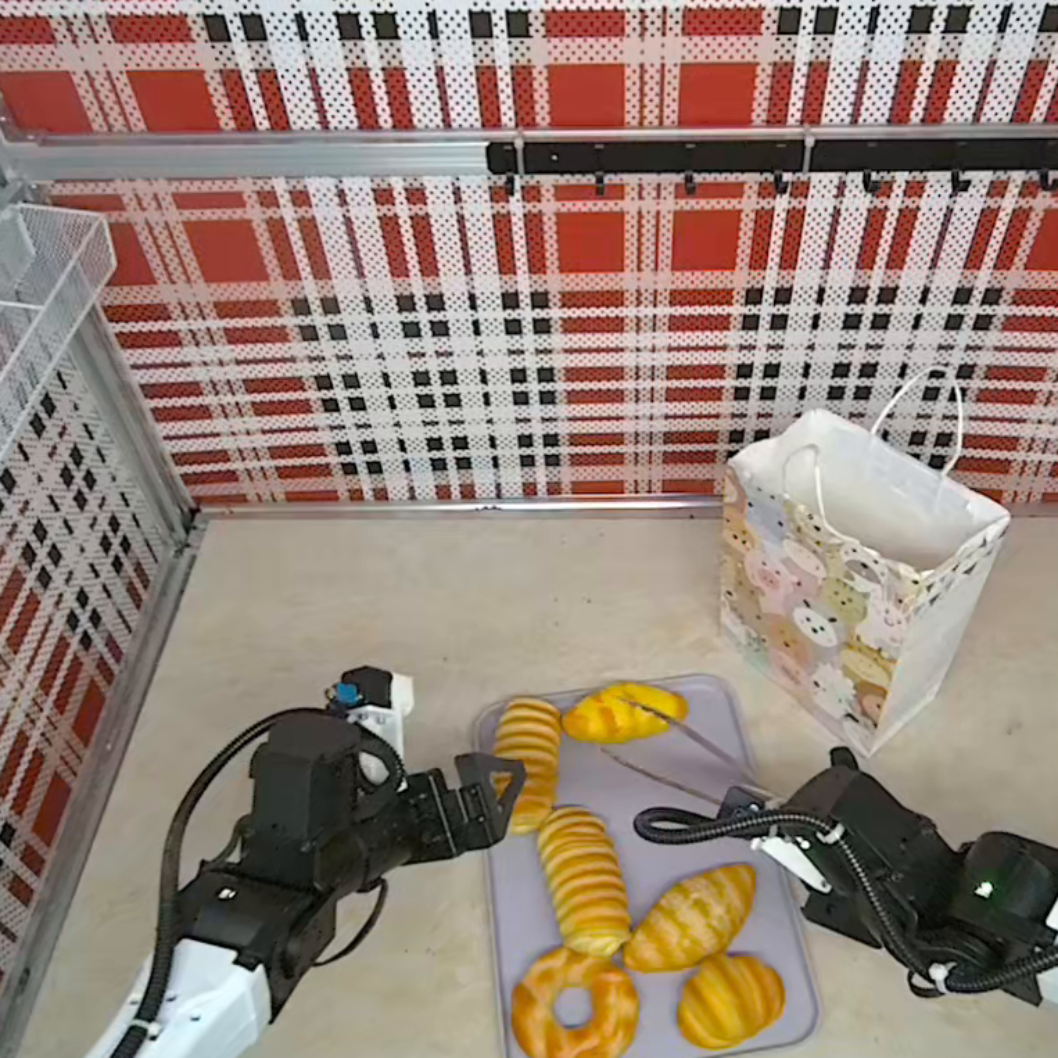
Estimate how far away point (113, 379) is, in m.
1.086
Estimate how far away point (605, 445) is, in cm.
124.2
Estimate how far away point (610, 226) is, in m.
0.994
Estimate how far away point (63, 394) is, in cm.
103.8
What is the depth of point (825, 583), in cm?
90.7
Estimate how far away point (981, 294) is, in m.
1.060
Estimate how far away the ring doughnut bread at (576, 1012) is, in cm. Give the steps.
True size: about 10.8 cm
Edges: (510, 1012), (641, 1012)
Size in the image = 641 - 510 = 131 px
Focal length: about 1020 px
Distance = focal length * true size / size in the image = 1020 * 10.8 / 131 = 84.1 cm
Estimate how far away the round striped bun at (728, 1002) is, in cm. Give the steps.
True size: about 8.6 cm
Edges: (690, 1040), (766, 964)
Size in the image = sqrt((766 - 690)^2 + (1040 - 964)^2) = 107 px
Distance = focal length * true size / size in the image = 1020 * 8.6 / 107 = 82.0 cm
